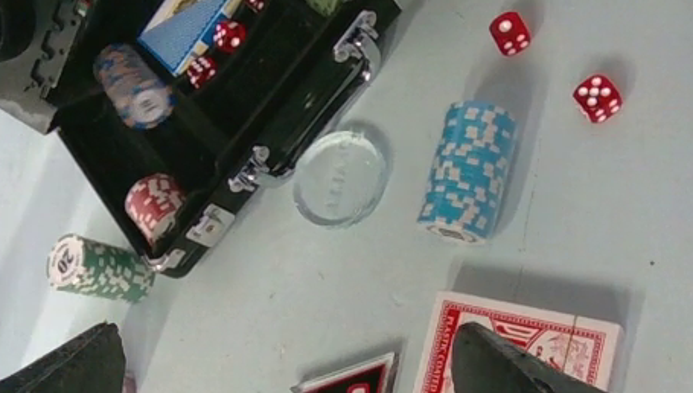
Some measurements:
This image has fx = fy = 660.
Estimate the real-world distance between the point at (186, 297) and the point at (0, 35). Use millimeters. No need to be exact.
Answer:
206
How far is it from the point at (451, 303) over to the point at (9, 329), in millimeters? No need to be exact.
Answer:
406
Checking: how far is the point at (533, 43) from my camera right now, in millimeters? No need to be exact.
Answer:
392
does the point at (451, 303) exceed 200 mm in distance from the camera
Answer yes or no.
Answer:
Yes.
Which is farther from the spot the photo was taken from, the point at (497, 206) or the point at (9, 329)?
Answer:
point at (9, 329)
How far off is the point at (186, 297) from whoever took this picture, in millimeters? No need to be exact.
Answer:
456
